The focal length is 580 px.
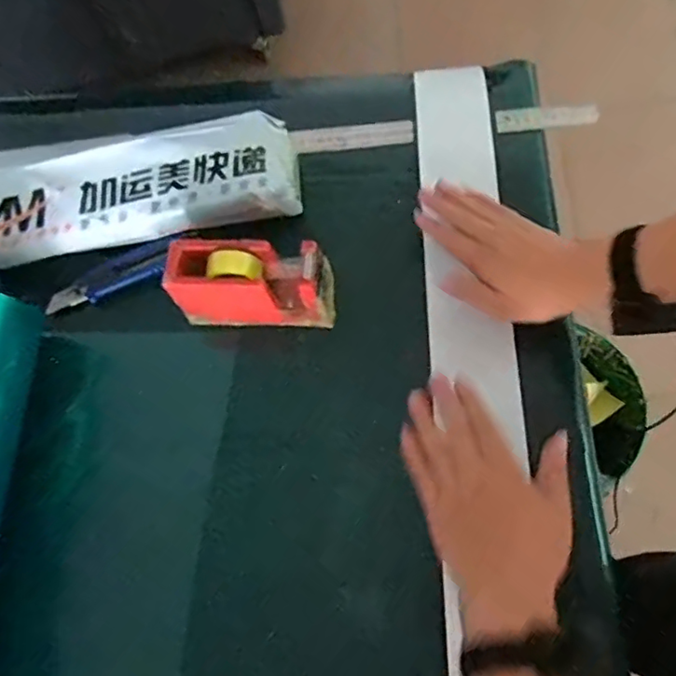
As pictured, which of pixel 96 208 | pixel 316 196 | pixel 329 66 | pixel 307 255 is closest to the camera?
pixel 307 255

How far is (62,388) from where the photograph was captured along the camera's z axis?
0.58 metres

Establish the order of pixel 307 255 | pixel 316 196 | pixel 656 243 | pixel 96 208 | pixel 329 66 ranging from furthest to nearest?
pixel 329 66
pixel 316 196
pixel 96 208
pixel 307 255
pixel 656 243

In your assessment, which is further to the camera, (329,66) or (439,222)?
(329,66)

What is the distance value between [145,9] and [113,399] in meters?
1.20

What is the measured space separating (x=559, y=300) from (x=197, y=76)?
4.526ft

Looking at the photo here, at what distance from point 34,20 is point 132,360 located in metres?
1.14

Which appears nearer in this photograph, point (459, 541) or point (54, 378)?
point (459, 541)

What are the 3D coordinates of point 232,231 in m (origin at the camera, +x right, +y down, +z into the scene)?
(-0.105, -0.107, 0.596)

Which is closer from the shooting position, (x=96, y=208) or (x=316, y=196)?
(x=96, y=208)

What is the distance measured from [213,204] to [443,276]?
0.22 metres

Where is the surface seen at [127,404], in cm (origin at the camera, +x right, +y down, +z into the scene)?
(-21.2, 6.7, 61.1)

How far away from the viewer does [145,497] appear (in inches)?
23.65

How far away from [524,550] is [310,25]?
193.4 centimetres

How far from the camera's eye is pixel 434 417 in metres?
0.46

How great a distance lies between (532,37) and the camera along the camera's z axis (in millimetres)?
1591

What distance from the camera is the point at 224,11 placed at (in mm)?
1456

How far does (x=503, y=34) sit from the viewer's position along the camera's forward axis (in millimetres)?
1716

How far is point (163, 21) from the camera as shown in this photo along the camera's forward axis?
1.45 m

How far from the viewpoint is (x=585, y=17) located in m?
1.50

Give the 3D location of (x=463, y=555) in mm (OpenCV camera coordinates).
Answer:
(88, 151, 403)

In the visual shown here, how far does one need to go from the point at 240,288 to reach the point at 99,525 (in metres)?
0.27

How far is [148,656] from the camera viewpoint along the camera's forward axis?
54.9cm
